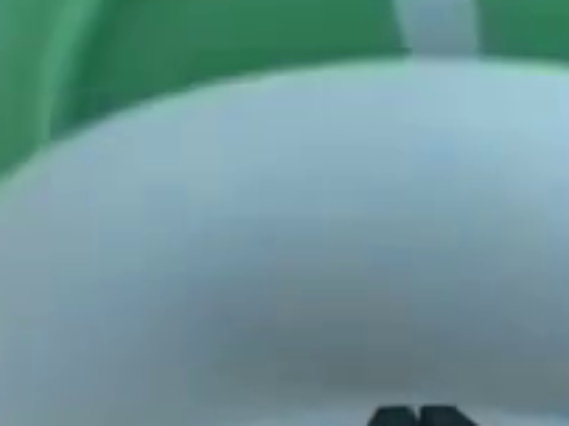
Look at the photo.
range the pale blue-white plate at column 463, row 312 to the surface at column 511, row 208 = 1.5 cm
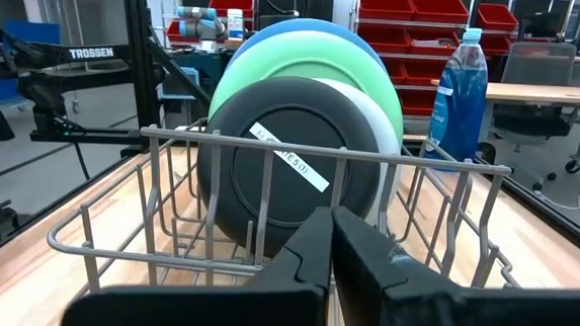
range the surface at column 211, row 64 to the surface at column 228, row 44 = 22.2 cm
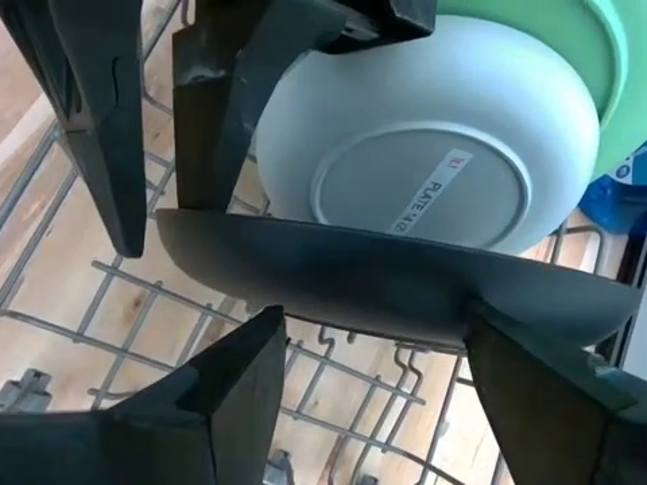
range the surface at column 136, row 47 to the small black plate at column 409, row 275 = 8.5 cm
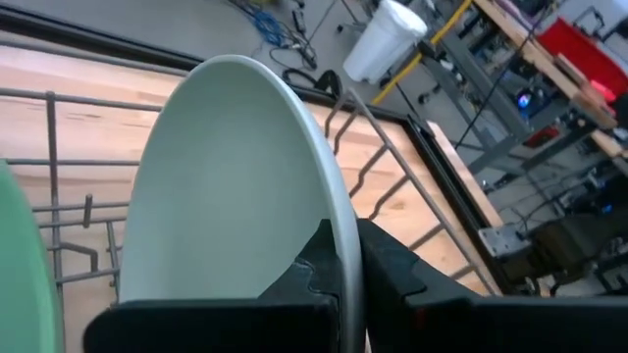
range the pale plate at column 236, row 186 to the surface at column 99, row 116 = 25.3 cm
